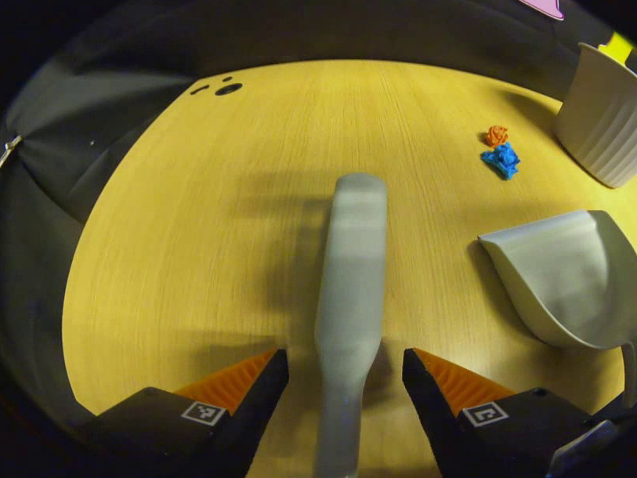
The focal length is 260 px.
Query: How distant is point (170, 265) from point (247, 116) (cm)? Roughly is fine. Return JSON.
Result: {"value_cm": 24}
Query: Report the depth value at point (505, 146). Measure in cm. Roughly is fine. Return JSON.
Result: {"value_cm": 21}
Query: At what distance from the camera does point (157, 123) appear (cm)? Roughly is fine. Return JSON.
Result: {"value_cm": 35}
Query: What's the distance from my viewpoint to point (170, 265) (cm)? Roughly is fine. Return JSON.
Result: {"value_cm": 20}
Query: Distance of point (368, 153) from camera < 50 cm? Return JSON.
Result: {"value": true}
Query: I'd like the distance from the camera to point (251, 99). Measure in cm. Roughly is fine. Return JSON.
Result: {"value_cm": 33}
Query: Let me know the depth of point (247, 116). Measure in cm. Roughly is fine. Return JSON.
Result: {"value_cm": 30}
